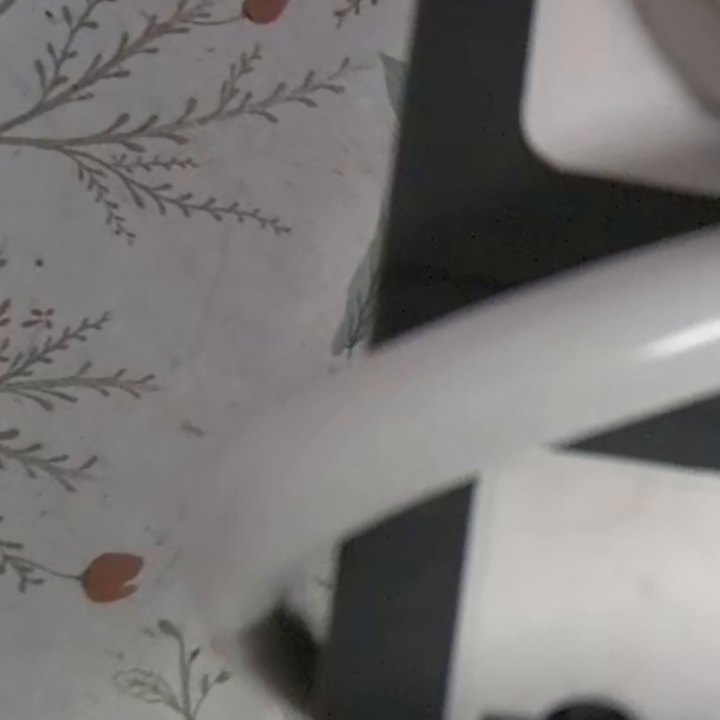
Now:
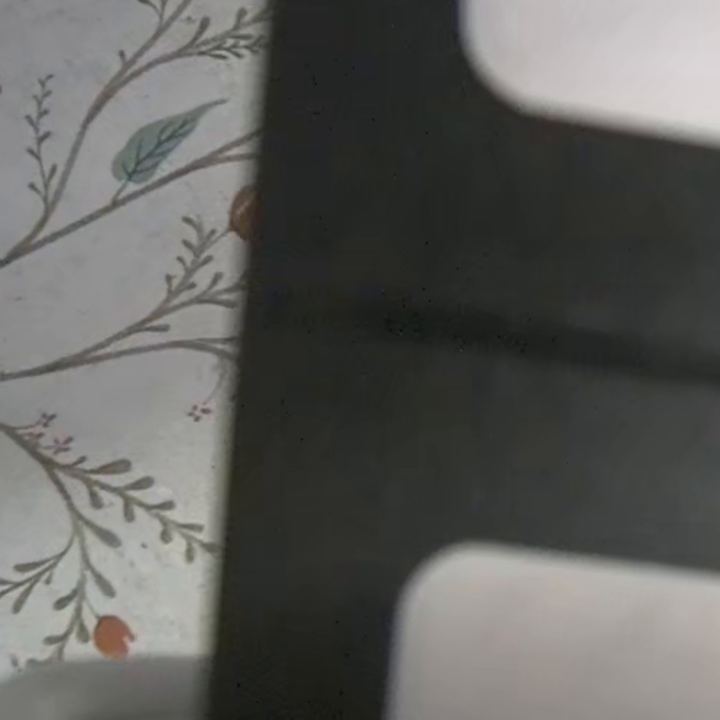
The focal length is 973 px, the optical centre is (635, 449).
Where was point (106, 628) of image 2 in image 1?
out of view
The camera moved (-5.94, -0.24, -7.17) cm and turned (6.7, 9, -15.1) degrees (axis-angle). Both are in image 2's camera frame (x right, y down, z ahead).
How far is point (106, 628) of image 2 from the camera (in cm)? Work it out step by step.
Same point in image 1: out of view, so can't triangulate
Depth ≈ 22.0 cm
